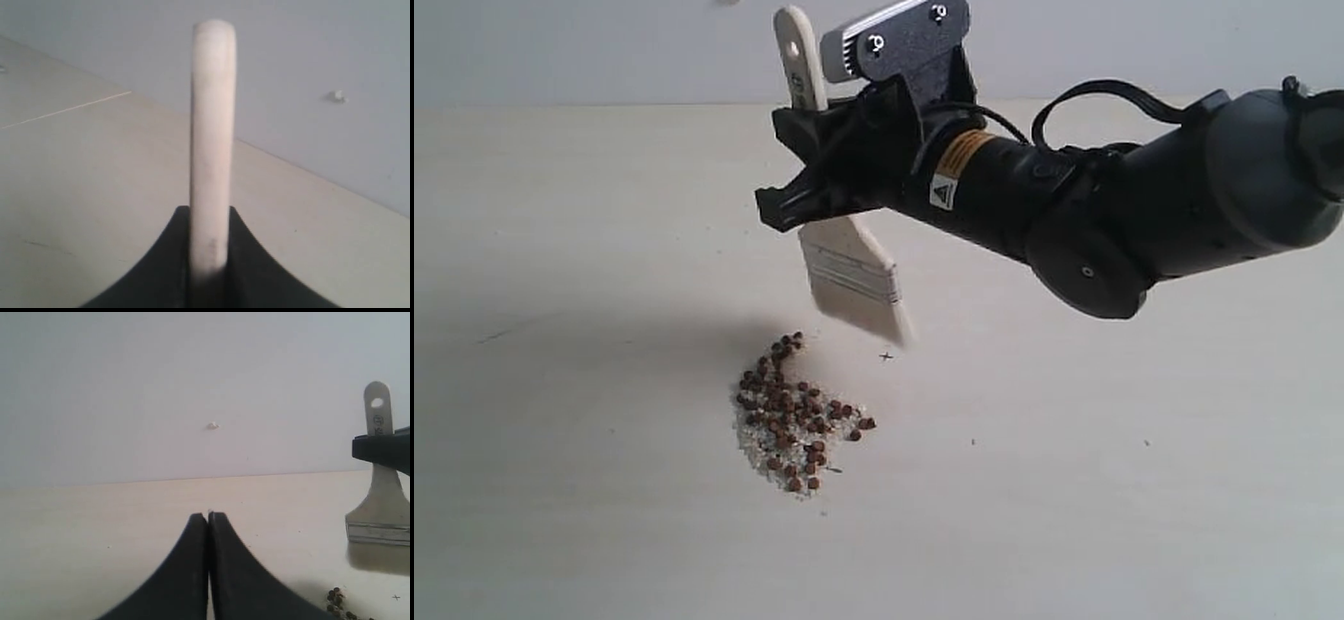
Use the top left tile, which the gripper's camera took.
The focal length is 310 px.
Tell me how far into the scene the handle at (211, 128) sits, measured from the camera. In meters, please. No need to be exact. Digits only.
0.08
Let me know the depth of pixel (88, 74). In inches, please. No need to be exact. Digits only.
35
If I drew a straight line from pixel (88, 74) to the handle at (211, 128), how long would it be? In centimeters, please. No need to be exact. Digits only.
90
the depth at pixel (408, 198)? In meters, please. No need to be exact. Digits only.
0.39
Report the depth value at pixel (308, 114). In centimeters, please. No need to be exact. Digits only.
44
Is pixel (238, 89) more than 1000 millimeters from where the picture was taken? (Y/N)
N.
